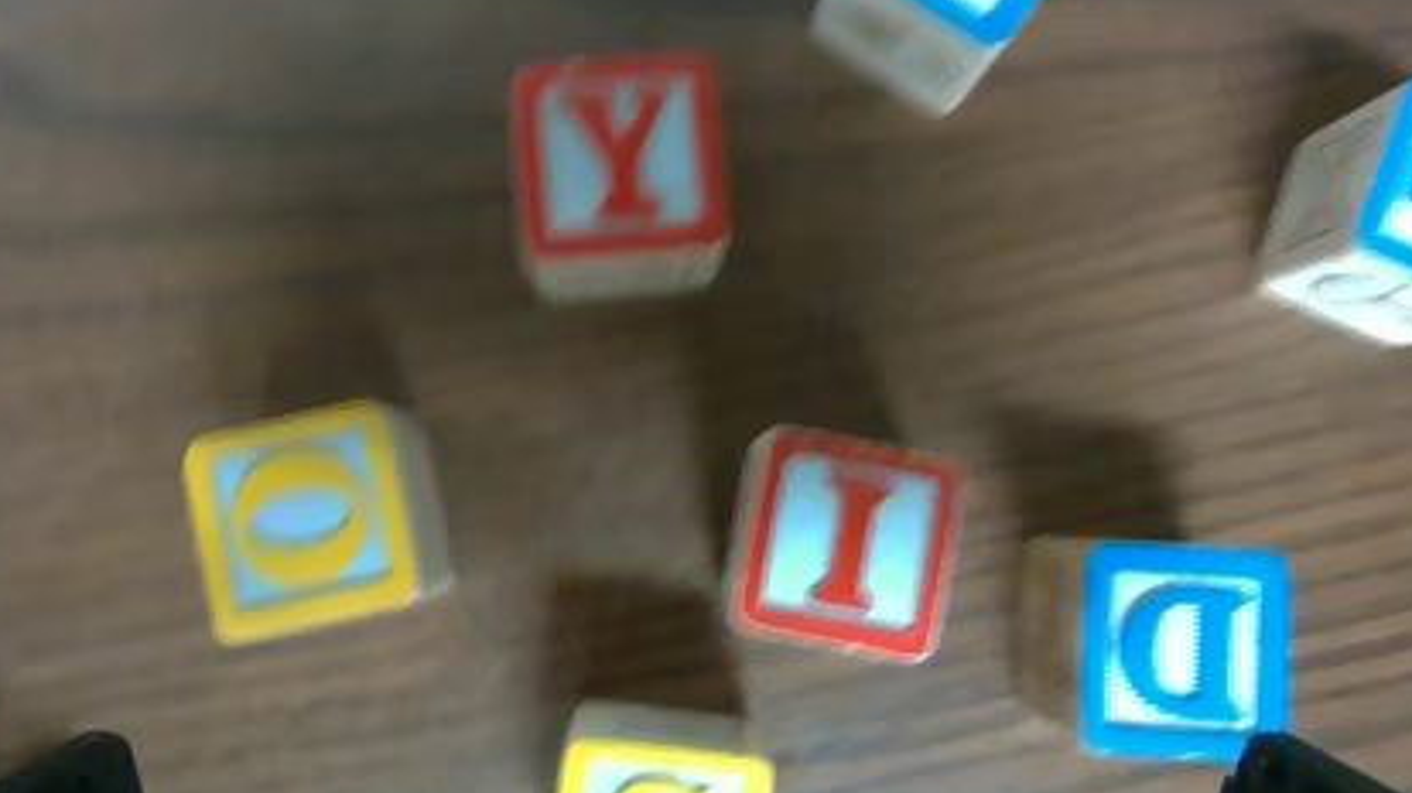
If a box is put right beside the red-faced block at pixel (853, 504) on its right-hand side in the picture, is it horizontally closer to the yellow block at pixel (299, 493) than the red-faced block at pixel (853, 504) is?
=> no
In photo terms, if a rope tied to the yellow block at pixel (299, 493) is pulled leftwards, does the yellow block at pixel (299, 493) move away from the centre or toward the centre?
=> away from the centre
